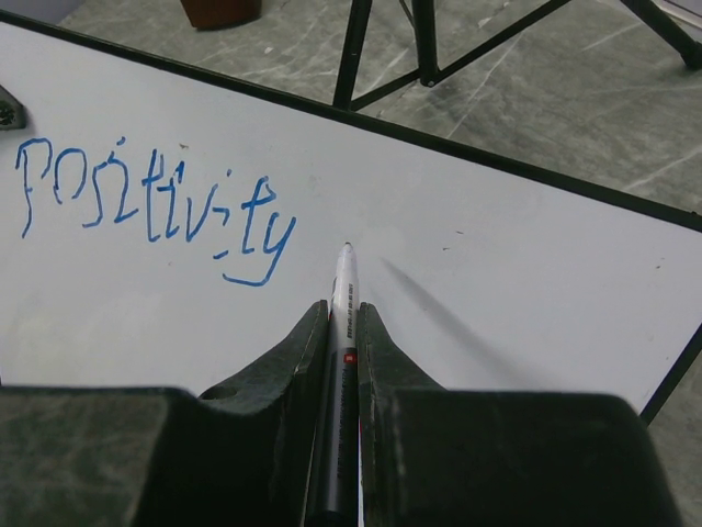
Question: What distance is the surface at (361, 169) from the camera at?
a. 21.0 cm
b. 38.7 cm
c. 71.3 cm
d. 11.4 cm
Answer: a. 21.0 cm

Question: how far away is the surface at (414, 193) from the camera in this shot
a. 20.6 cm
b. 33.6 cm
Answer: a. 20.6 cm

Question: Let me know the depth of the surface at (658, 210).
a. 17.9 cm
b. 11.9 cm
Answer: a. 17.9 cm

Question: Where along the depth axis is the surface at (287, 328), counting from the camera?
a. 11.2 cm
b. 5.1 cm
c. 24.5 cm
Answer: c. 24.5 cm

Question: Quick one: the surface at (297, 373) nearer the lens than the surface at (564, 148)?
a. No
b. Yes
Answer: b. Yes

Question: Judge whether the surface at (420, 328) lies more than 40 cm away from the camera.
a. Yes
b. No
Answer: b. No

